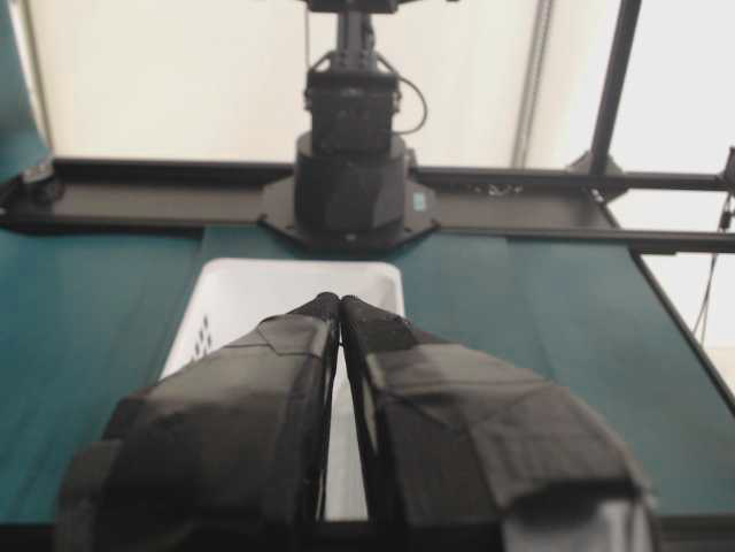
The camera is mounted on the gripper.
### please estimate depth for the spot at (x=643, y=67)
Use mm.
1334 millimetres

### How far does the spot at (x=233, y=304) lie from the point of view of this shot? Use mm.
502 millimetres

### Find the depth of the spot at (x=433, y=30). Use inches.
51.3 inches

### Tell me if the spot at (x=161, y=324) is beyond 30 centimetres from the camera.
yes

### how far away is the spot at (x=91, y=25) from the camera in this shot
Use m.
1.288 metres

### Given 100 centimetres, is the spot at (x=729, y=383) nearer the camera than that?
yes

